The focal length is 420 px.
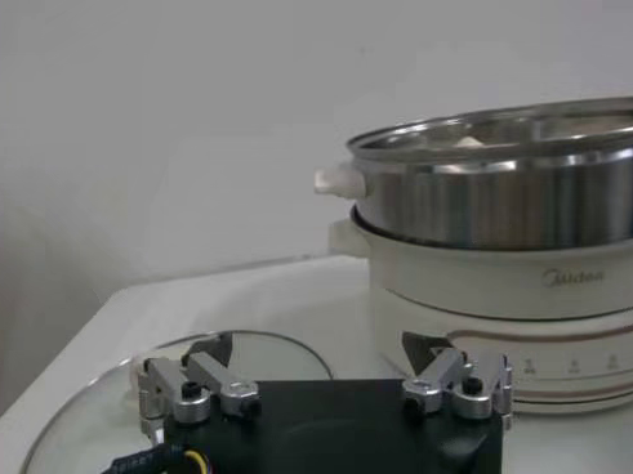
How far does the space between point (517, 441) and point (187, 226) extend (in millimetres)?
573

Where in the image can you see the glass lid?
(111,401)

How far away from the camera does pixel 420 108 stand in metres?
0.685

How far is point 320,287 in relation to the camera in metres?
0.631

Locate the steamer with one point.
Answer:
(524,193)

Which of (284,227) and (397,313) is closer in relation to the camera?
(397,313)

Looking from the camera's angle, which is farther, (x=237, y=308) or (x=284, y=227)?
(x=284, y=227)

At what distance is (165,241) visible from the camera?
0.729 meters

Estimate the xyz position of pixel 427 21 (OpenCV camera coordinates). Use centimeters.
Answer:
(16.7, -32.5, 64.6)

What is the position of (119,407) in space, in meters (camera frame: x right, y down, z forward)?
(-0.202, 0.174, 0.419)

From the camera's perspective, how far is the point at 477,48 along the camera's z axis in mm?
662

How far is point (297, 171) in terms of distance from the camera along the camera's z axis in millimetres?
706

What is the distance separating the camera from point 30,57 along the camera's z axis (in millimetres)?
628

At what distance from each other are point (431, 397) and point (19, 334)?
2.848ft

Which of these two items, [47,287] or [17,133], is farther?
[47,287]

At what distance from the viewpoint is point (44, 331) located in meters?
0.767

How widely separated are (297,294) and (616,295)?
1.313 feet

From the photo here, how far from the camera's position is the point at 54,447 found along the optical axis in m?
0.373

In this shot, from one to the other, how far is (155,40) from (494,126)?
50.1cm
